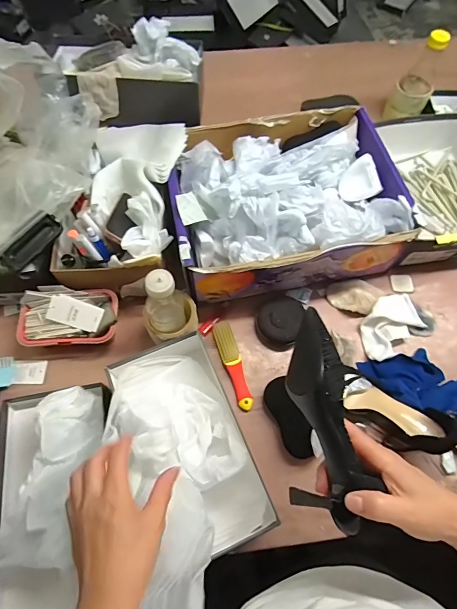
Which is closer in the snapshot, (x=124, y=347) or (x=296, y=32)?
(x=124, y=347)

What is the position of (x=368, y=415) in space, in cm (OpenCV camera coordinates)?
(23.0, 18.3, 60.2)

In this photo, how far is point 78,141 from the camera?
0.645 m

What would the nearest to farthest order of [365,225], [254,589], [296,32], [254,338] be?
1. [365,225]
2. [254,338]
3. [254,589]
4. [296,32]

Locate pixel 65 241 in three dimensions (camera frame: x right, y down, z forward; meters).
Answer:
(-0.293, -0.114, 0.661)

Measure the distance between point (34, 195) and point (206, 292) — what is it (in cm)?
32.8

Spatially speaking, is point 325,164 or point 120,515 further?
point 325,164

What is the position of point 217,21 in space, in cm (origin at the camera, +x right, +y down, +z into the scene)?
(-5.5, -147.6, 191.6)

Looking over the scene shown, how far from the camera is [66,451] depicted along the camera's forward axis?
1.661 feet

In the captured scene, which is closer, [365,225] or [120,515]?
[120,515]

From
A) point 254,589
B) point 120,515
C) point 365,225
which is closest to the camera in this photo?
point 120,515

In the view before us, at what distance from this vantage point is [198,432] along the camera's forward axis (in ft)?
1.796

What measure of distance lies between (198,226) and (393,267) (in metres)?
0.397

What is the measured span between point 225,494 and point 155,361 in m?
0.230

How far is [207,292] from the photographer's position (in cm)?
65.5

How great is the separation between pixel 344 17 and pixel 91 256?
223.5cm

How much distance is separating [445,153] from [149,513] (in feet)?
3.105

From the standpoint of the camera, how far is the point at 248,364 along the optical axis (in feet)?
2.152

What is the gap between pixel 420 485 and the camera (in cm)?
33.8

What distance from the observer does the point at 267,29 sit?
198.5 centimetres

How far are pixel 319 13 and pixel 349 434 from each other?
92.10 inches

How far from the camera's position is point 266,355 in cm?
66.4

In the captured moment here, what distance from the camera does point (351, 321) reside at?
27.33 inches
